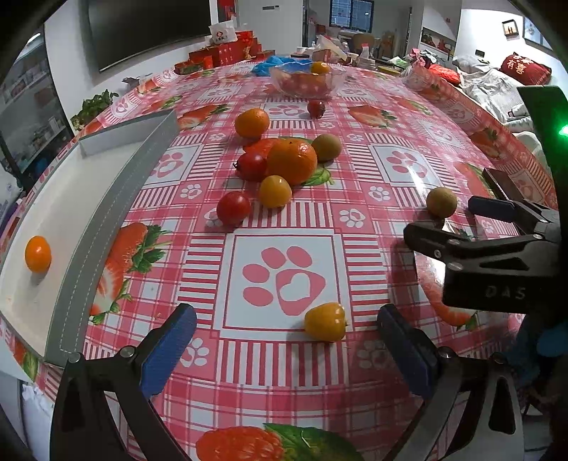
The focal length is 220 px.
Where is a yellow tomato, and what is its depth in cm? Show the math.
Location: (275, 192)
Edge pixels: (258, 193), (290, 188)
Size in pixels = √((290 − 258)² + (193 − 188)²) = 32 px
Physical size ≈ 2.3 cm
Distance from the camera = focal length × physical size / size in pixels = 220 × 2.3 / 32 = 15.8 cm
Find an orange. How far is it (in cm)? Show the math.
Location: (293, 159)
Edge pixels: (270, 150), (314, 171)
Size in pixels = √((314 − 270)² + (171 − 150)²) = 49 px
Physical size ≈ 3.7 cm
Distance from the camera = focal length × physical size / size in pixels = 220 × 3.7 / 49 = 16.6 cm
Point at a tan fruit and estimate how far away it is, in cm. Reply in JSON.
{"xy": [326, 146], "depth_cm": 17.8}
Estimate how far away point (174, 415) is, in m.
0.079
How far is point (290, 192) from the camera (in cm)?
15.2
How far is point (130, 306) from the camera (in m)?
0.114
